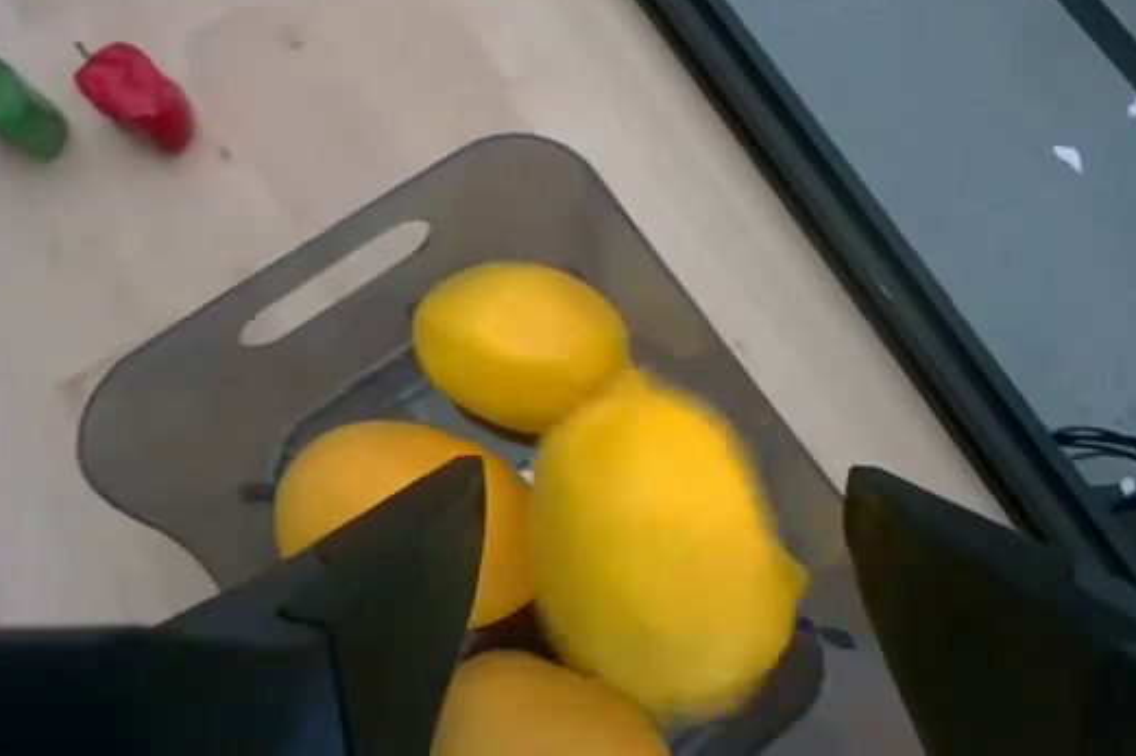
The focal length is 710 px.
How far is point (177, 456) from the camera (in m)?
0.181
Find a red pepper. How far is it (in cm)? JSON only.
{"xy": [131, 92], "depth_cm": 23.6}
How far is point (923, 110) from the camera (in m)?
1.086
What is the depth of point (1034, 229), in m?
1.061
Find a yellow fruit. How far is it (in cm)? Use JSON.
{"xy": [520, 334], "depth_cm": 19.1}
